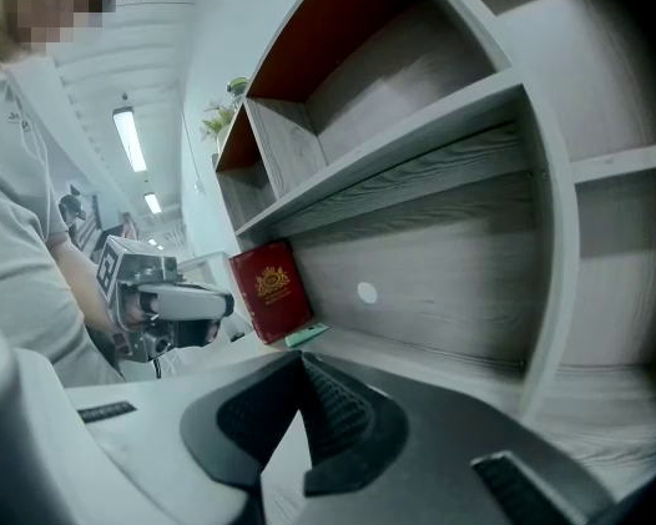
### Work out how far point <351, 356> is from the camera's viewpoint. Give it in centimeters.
39.2 cm

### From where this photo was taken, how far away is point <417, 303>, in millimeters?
318 mm

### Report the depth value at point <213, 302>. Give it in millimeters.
160 mm

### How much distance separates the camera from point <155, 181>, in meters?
2.334 m

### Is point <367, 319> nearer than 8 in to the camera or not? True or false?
False

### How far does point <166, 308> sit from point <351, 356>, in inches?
14.1 in

